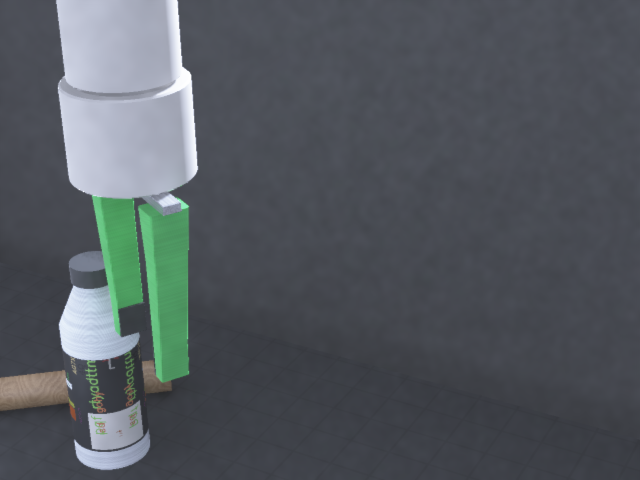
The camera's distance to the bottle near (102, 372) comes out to 81.1 centimetres.
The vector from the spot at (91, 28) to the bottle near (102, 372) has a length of 27.5 centimetres.
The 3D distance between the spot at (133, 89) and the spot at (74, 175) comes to 6.6 centimetres.
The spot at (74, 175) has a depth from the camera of 66.9 centimetres.
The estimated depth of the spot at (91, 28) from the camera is 62.3 centimetres.
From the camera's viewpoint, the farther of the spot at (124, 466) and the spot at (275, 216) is the spot at (275, 216).
